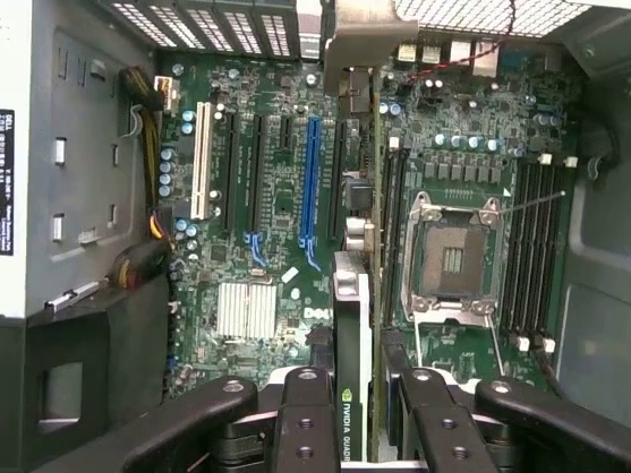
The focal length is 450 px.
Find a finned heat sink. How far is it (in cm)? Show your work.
Location: (247, 309)
Endpoints: (217, 309), (276, 311)
Size in the image = √((276 − 217)² + (311 − 309)²) = 59 px
Physical size ≈ 4.5 cm
Depth = focal length × physical size / size in the image = 450 × 4.5 / 59 = 34.3 cm
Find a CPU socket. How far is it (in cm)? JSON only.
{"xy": [450, 258], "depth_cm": 35.2}
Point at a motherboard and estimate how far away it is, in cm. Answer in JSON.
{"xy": [264, 101], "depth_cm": 34.1}
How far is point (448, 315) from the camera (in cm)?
34.5
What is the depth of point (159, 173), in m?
0.339
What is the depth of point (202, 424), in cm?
8.8
